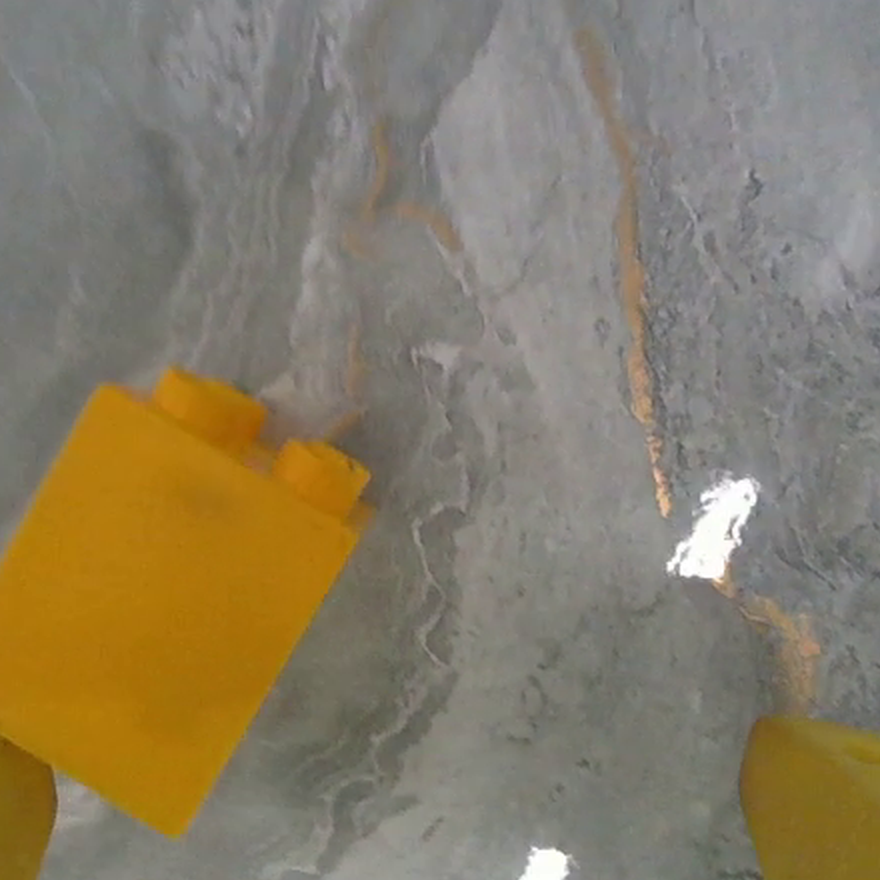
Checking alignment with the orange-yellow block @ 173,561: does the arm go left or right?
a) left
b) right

a

